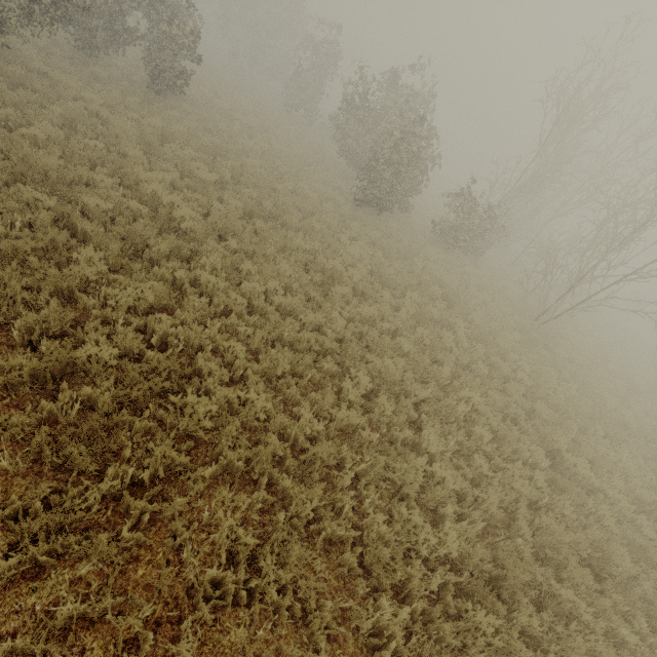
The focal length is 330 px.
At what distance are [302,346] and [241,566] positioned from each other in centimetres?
396

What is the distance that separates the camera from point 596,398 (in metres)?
11.9

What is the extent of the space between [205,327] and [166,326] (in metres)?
0.98

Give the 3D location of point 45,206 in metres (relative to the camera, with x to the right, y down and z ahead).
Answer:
(-5.35, -2.30, 6.21)

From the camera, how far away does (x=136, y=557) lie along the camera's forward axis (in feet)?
11.5

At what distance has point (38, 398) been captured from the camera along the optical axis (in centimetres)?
414

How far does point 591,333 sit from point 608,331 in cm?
530

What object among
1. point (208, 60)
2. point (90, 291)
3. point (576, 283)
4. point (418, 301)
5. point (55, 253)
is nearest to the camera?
point (90, 291)

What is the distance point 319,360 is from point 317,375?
23.5 inches

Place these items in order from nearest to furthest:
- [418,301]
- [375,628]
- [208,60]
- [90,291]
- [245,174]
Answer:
1. [375,628]
2. [90,291]
3. [418,301]
4. [245,174]
5. [208,60]

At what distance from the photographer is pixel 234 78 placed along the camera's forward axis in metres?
31.6

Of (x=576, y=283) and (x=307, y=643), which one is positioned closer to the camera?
(x=307, y=643)

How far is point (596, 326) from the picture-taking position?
74.4 ft

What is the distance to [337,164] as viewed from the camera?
23.0 meters

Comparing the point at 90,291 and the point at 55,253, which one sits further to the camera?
the point at 55,253

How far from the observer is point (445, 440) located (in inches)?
257

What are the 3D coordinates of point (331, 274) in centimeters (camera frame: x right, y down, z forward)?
(8, -162, 988)

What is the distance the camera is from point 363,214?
16516 mm

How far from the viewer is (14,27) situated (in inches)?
364

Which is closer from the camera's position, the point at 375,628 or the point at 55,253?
the point at 375,628

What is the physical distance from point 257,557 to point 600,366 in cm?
1800

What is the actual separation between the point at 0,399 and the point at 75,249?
10.2ft

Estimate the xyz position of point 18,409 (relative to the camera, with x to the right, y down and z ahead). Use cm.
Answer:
(-377, 98, 400)
